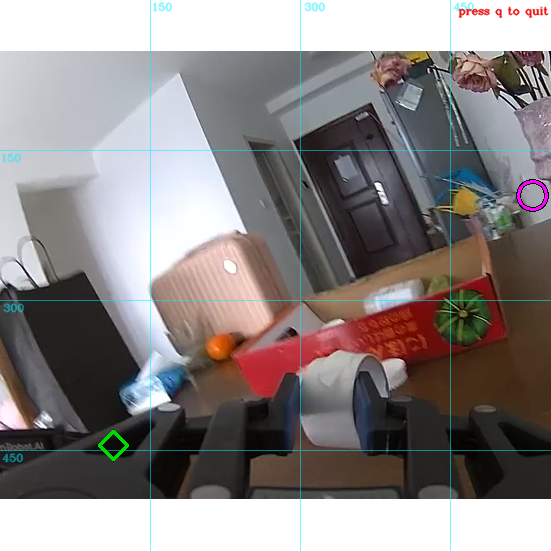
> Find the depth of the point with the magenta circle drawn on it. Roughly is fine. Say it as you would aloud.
One hundred sixty-two centimetres
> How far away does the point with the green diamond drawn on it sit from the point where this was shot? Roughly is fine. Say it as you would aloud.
Eight centimetres
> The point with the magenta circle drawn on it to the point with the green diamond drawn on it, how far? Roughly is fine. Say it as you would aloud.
Two hundred eight centimetres
